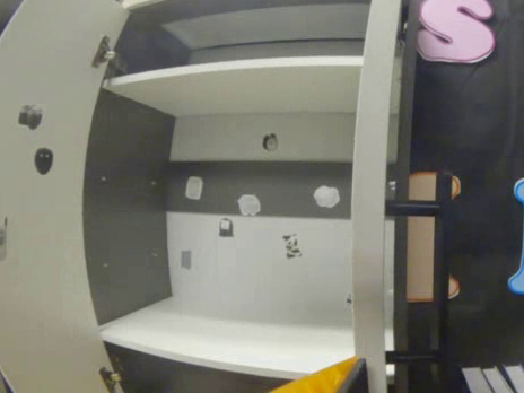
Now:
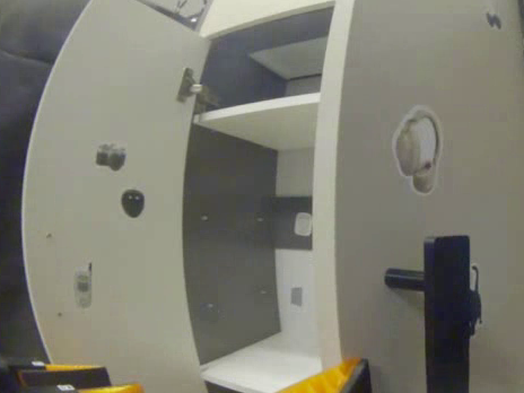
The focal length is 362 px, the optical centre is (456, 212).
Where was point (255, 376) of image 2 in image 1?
[152, 337]
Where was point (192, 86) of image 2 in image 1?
[106, 53]
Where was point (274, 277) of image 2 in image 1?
[166, 239]
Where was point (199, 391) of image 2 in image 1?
[98, 350]
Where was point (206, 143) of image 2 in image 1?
[109, 107]
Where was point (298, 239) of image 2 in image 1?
[189, 203]
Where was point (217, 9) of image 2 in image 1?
out of view
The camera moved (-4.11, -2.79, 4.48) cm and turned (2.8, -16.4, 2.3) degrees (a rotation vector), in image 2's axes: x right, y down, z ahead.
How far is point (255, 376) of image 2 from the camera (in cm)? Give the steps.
In image 1: (152, 337)
Lens distortion: too large to triangulate
Estimated depth ≈ 46.1 cm
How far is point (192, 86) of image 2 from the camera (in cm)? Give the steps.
In image 1: (106, 53)
Lens distortion: too large to triangulate
Estimated depth ≈ 41.5 cm
